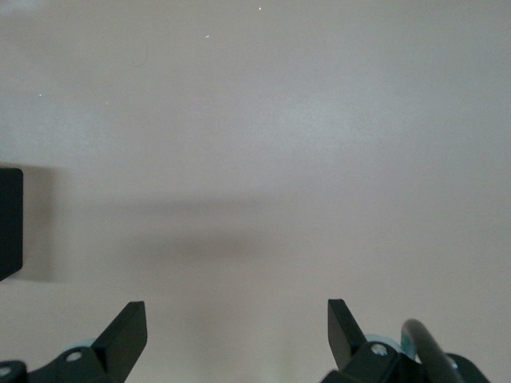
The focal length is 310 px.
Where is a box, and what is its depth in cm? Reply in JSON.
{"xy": [10, 223], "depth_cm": 61.8}
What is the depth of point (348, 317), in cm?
12.8
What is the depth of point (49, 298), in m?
0.684
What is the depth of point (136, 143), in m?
0.630
